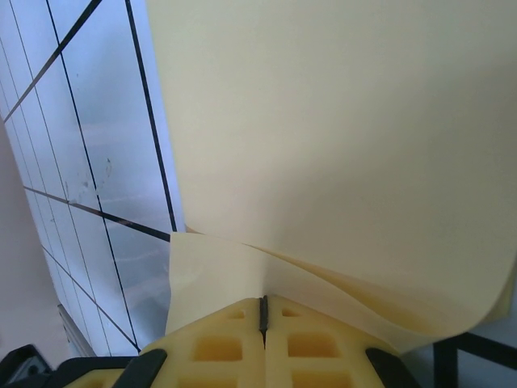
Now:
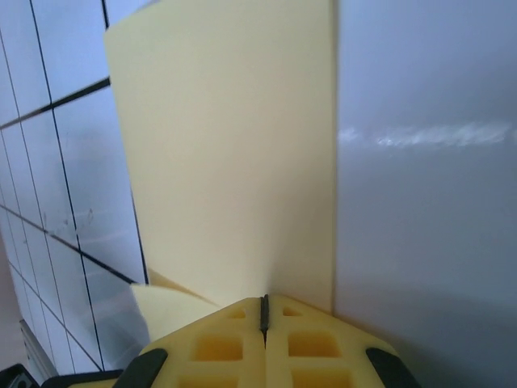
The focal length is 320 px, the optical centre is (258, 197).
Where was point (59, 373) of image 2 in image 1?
[96, 353]
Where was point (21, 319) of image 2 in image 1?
[59, 304]
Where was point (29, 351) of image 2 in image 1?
[68, 334]
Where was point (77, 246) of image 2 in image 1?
[99, 208]
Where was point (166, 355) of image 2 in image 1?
on the gripper
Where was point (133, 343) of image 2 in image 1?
[165, 308]
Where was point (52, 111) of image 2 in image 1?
[60, 54]
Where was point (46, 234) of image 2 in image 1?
[69, 205]
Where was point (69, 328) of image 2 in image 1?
[99, 304]
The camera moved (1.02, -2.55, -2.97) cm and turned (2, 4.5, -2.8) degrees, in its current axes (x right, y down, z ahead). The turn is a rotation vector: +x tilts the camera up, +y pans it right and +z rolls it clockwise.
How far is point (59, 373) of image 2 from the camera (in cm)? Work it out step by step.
Match in image 1: (96, 353)
Lens distortion: small
Without the rotation = (96, 353) rotated by (-2, -4.5, 2.8) degrees = (51, 365)
Shift in x = 51 - 59 = -8 px, too small to triangulate
Depth ≈ 39.2 cm
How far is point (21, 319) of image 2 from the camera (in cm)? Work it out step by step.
Match in image 1: (59, 304)
Lens distortion: small
Without the rotation = (59, 304) rotated by (-2, -4.5, 2.8) degrees = (14, 312)
Shift in x = 14 - 21 = -7 px, too small to triangulate
Depth ≈ 57.0 cm
